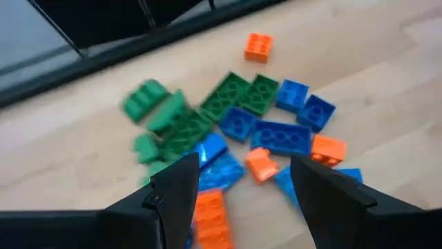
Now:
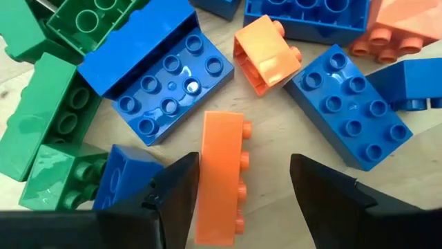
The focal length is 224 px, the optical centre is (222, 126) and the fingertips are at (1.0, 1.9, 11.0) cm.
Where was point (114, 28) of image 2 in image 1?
[188, 150]
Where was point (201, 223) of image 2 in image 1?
out of view
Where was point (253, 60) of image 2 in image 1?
[254, 168]
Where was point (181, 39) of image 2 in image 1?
[219, 156]
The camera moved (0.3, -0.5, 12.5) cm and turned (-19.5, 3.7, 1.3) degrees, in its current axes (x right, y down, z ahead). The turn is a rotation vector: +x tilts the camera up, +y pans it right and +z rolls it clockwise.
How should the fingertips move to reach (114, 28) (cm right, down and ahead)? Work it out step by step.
Same point in image 1: (188, 150)
Lens distortion: small
Corrected for the turn = (188, 150) rotated by (19.5, -3.7, -1.3) degrees = (172, 73)
Disparity in x = 172 - 114 = 58 px
Pixels from centre = 172 - 222 = -50 px
Depth = (focal length * move right - pixels from centre * move ahead) / disparity = (224 * 0.3 - (-50) * 12.5) / 58 = (67.2 - (-625)) / 58 = 692.2 / 58 = 11.9 cm
Right of the camera = (x - centre x) * depth / focal length = (114 - 222) * 11.9 / 224 = -5.7 cm
Down from the camera = (y - centre y) * depth / focal length = (28 - 126) * 11.9 / 224 = -5.2 cm
From the fingertips = (right, down, depth) - fingertips = (-5.7, -5.2, 11.9) - (1.0, 1.9, 11.0) = (-6.7, -7.1, 0.9) cm
Between the fingers? no
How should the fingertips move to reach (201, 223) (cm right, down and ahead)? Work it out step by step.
Same point in image 1: out of view, so can't triangulate
Estimated depth ≈ 11.0 cm
Right of the camera = (x - centre x) * depth / focal length = (201 - 222) * 11.0 / 224 = -1.0 cm
Down from the camera = (y - centre y) * depth / focal length = (223 - 126) * 11.0 / 224 = 4.8 cm
From the fingertips = (right, down, depth) - fingertips = (-1.0, 4.8, 11.0) - (1.0, 1.9, 11.0) = (-2.0, 2.9, 0.0) cm
Between the fingers? no
